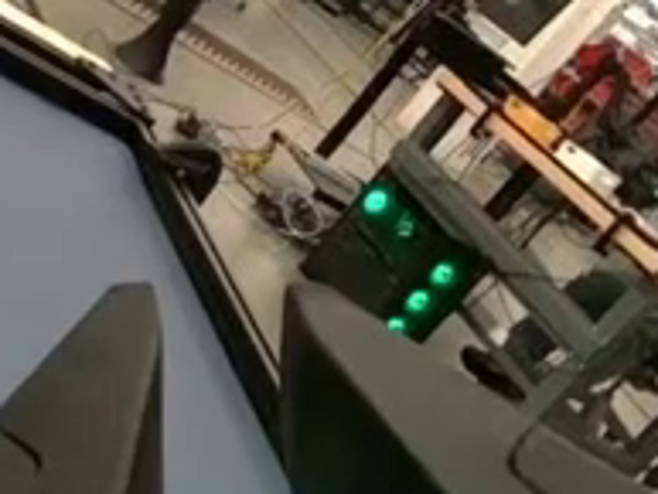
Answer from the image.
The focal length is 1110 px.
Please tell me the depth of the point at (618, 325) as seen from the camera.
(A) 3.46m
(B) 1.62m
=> A
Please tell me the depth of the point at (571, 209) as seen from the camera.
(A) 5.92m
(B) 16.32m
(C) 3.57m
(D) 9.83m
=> C
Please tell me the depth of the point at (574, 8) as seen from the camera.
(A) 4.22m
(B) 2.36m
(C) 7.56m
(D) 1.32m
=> A
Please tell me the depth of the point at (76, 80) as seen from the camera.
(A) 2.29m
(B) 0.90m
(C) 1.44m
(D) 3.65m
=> B
